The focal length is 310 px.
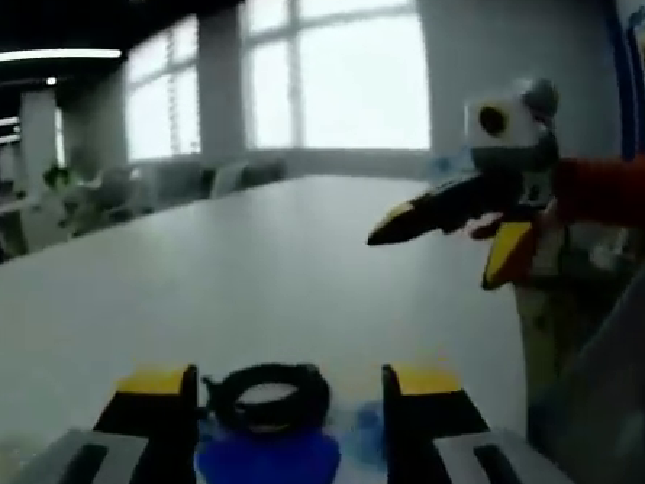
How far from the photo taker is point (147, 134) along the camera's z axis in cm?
347.5

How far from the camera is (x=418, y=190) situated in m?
1.435

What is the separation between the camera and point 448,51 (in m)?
1.800

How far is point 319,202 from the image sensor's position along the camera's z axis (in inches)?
46.99

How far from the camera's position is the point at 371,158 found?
7.797ft

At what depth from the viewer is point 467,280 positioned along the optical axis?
1.666 ft

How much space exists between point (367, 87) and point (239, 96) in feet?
4.226

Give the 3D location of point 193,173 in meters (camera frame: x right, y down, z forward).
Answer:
(-1.100, -0.596, 2.435)

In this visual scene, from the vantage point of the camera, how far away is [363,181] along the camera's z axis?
1.711m

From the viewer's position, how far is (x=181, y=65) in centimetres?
292.7

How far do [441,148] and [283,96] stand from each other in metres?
1.463

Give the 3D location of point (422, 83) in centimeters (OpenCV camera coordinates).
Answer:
(78.3, -117.9, 201.7)

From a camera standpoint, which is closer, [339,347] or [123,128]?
[339,347]

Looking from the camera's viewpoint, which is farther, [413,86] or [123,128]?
[123,128]

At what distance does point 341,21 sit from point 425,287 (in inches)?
98.77

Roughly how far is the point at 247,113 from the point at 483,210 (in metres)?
2.909

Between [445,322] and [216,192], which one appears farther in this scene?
[216,192]
